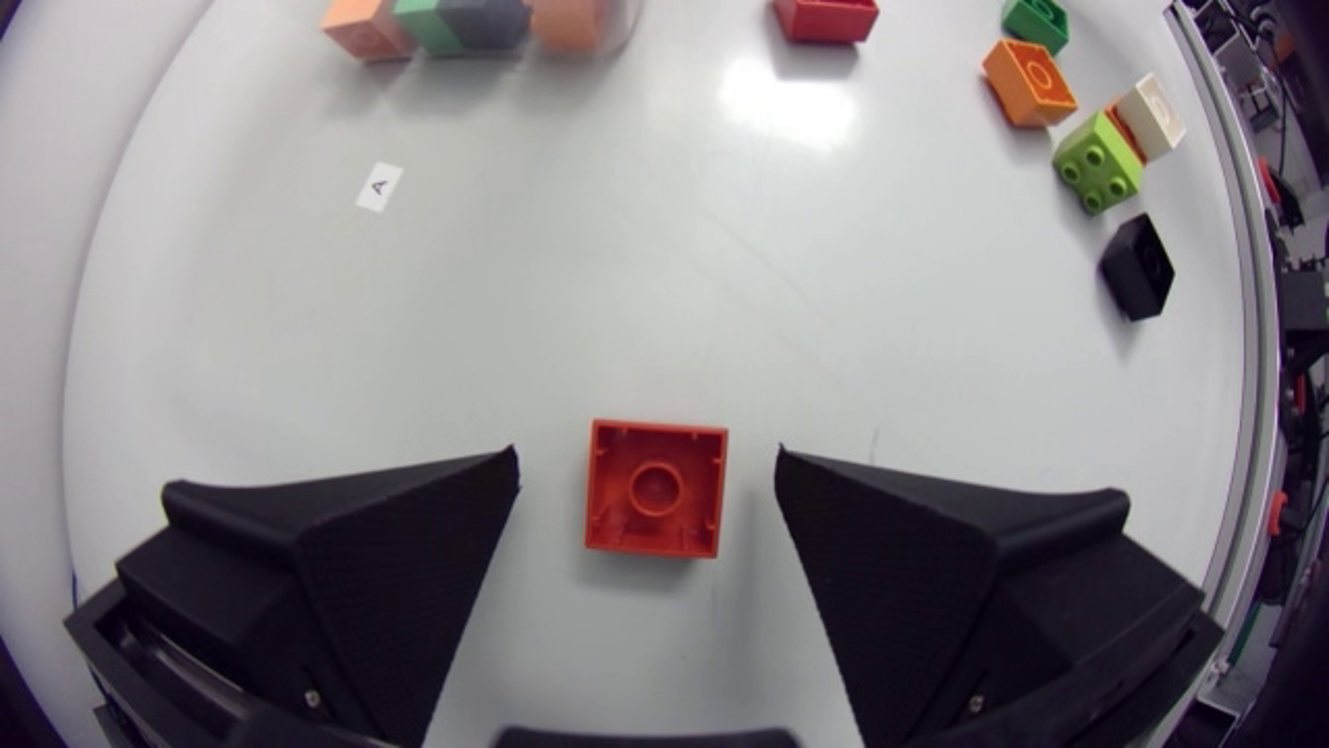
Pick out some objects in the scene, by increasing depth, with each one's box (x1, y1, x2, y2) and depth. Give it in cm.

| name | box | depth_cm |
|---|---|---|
| red toy block | [586, 420, 727, 557] | 12.1 |
| lime green toy block | [392, 0, 463, 56] | 12.5 |
| orange toy block | [322, 0, 415, 62] | 12.9 |
| orange toy block | [527, 0, 611, 52] | 13.2 |
| clear plastic container | [525, 0, 642, 54] | 13.2 |

